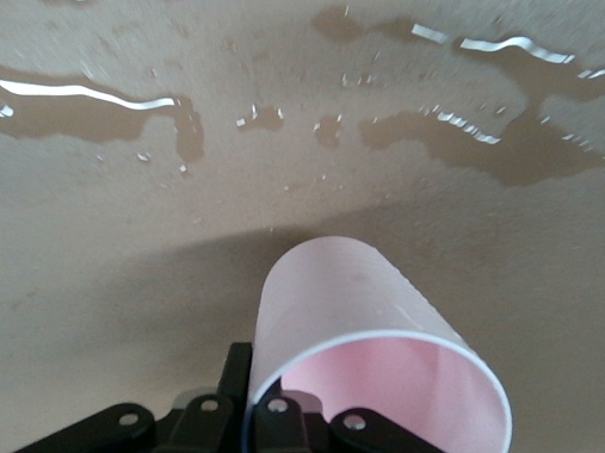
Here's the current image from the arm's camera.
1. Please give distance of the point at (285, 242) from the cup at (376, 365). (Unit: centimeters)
I get 6.9 centimeters.
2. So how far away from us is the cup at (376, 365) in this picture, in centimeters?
Its depth is about 20.5 centimeters.
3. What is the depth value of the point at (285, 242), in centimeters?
Close to 22.3 centimeters.
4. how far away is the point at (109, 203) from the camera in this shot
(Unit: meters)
The point at (109, 203) sits about 0.210 meters away.
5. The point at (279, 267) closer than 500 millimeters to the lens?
Yes
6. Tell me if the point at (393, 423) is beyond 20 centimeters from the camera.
No
